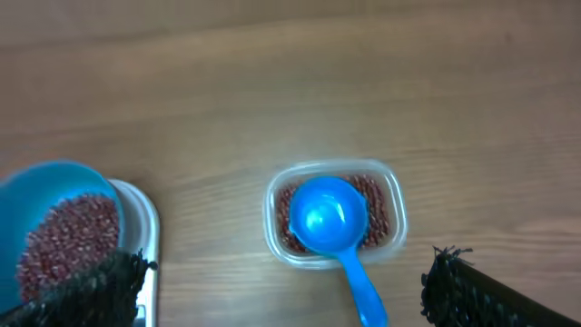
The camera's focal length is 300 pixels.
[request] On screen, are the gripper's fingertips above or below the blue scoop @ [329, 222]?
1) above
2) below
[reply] 2)
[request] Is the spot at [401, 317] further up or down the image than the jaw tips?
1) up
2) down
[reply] 2)
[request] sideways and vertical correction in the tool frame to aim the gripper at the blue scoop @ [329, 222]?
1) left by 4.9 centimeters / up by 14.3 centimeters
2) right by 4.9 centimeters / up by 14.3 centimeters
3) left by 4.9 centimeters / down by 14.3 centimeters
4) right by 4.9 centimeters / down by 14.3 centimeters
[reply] 4)
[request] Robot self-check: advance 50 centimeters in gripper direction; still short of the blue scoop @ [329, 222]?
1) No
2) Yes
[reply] 1)
